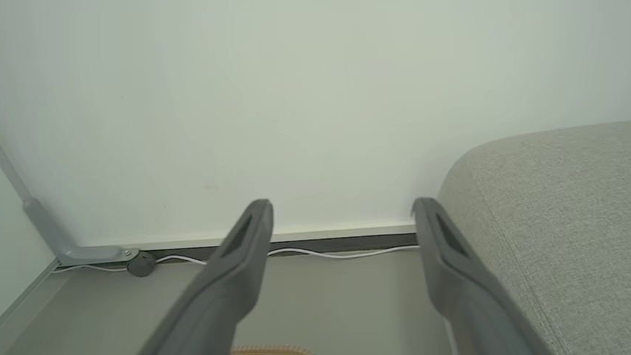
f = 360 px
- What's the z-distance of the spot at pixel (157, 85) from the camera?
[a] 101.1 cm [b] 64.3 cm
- b
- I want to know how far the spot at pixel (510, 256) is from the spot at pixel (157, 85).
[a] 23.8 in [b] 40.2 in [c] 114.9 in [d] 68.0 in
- a
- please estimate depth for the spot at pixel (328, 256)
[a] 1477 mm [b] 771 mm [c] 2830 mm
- b
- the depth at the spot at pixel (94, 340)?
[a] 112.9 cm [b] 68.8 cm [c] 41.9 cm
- b
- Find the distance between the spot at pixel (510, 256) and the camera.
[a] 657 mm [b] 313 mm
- b
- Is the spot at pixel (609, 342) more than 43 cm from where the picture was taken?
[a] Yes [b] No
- b
